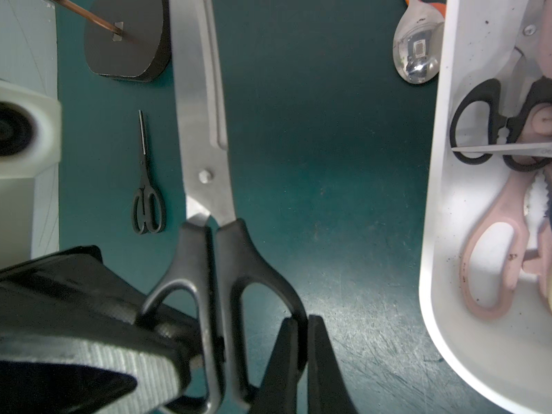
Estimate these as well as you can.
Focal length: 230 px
(1) In terms of depth, which comes first from the camera: the storage box at column 437, row 215 or the black-handled scissors at column 206, row 171?
Solution: the black-handled scissors
(2) In terms of depth, which comes first from the camera: the worktop at column 332, row 161 or the surface at column 451, row 81?
Solution: the surface at column 451, row 81
(3) In terms of depth, which comes first from the camera: the surface at column 187, row 176 or the surface at column 509, row 265?
Solution: the surface at column 187, row 176
(4) In terms of depth, which comes first from the camera: the surface at column 494, row 71 or the surface at column 303, row 380?
Solution: the surface at column 494, row 71
(5) In terms of depth, which comes first from the camera: the surface at column 271, row 146 or the surface at column 460, row 218?
Solution: the surface at column 460, row 218
(6) Give the 3D distance separating the worktop at column 332, row 161 and the black-handled scissors at column 206, row 171.
Solution: roughly 14.9 cm
(7) What's the as-the-crow-flies distance from the surface at column 451, row 81 to the storage box at column 437, row 215?
Solution: roughly 6.5 cm
